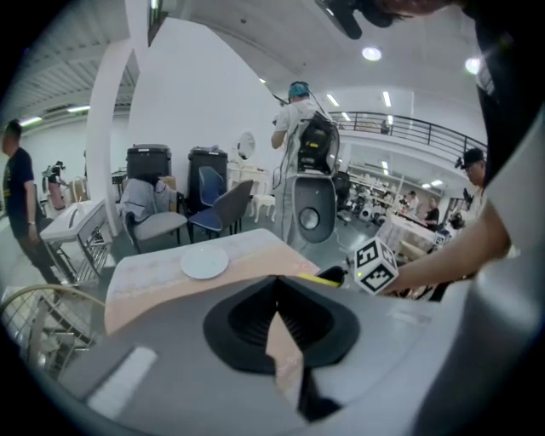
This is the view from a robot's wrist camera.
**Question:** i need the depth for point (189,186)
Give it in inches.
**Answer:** The depth is 65.4 inches.

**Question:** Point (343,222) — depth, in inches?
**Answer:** The camera is 118.3 inches from point (343,222).

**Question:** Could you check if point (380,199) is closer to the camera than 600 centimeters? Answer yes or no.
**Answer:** yes

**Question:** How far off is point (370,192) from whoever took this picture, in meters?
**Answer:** It's roughly 4.163 meters from the lens.

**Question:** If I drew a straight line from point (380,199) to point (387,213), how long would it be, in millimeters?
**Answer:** Roughly 570 millimeters.

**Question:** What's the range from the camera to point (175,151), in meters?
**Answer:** About 1.766 meters.

